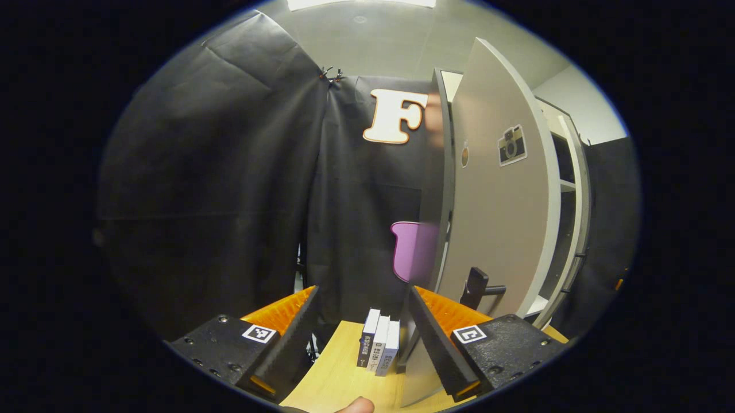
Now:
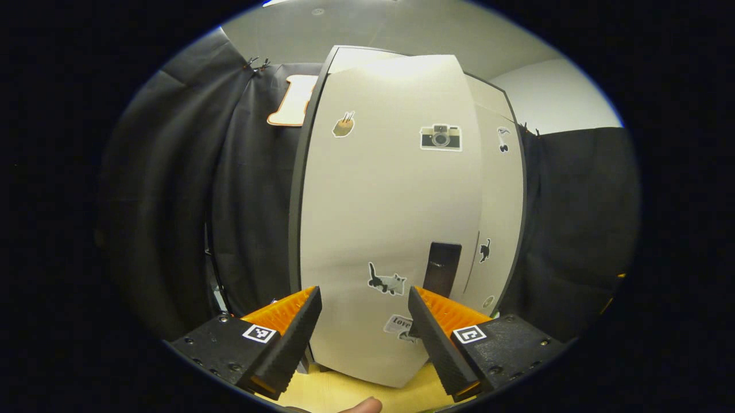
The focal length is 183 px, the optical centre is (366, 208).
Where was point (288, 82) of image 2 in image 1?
[374, 97]
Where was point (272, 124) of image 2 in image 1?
[368, 139]
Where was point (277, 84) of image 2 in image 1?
[362, 98]
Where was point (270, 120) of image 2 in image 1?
[366, 136]
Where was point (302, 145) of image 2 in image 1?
[448, 176]
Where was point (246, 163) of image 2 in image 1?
[343, 178]
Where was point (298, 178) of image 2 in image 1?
[448, 206]
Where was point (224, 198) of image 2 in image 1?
[320, 211]
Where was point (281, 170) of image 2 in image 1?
[381, 186]
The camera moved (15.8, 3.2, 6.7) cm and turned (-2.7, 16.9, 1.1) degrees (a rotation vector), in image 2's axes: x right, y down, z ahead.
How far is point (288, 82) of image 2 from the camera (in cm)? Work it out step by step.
Match in image 1: (374, 97)
Lens distortion: too large to triangulate
Depth ≈ 54.0 cm
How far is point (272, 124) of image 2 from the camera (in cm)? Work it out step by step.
Match in image 1: (368, 139)
Lens distortion: too large to triangulate
Depth ≈ 54.5 cm
